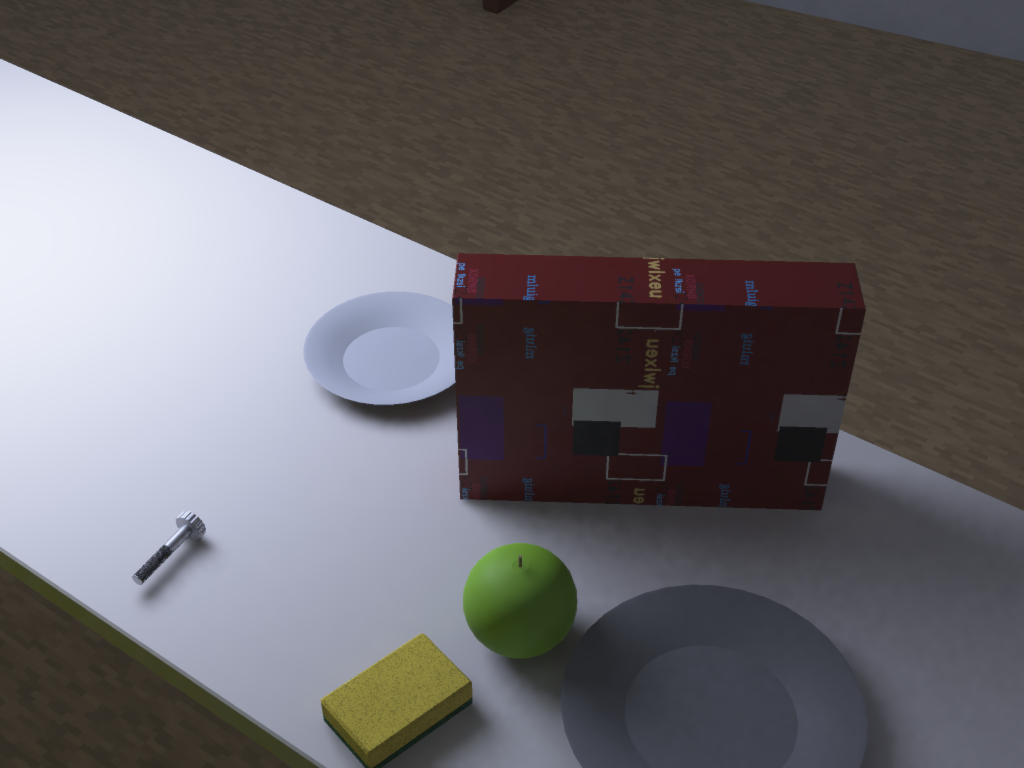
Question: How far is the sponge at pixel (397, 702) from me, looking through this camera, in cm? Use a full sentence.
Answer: Looking through the camera, the sponge at pixel (397, 702) is about 93.0 cm away.

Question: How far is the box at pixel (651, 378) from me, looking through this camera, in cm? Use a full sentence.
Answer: Looking through the camera, the box at pixel (651, 378) is about 100.5 cm away.

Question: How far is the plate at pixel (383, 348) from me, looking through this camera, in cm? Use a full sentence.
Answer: Looking through the camera, the plate at pixel (383, 348) is about 123.4 cm away.

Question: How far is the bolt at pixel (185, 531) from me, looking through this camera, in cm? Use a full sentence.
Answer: Looking through the camera, the bolt at pixel (185, 531) is about 105.7 cm away.

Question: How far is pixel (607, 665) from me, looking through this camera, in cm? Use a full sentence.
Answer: Looking through the camera, pixel (607, 665) is about 96.9 cm away.

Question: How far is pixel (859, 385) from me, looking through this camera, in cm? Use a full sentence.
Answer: Looking through the camera, pixel (859, 385) is about 236.9 cm away.

